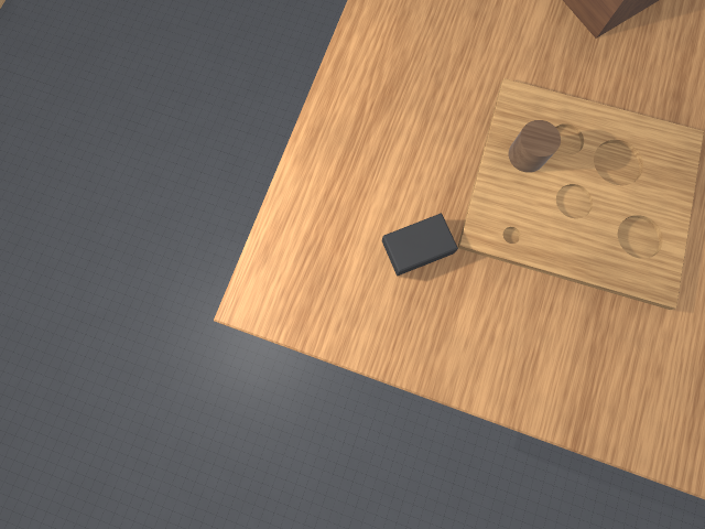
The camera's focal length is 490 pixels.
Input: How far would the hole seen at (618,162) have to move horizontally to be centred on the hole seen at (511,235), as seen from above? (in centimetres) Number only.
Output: 14
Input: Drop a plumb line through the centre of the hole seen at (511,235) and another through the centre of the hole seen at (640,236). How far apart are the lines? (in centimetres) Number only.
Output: 13
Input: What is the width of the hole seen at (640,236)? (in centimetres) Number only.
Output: 5
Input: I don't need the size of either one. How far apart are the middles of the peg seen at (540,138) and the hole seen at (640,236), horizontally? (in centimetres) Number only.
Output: 14
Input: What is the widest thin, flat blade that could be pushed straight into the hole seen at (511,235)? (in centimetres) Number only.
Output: 2
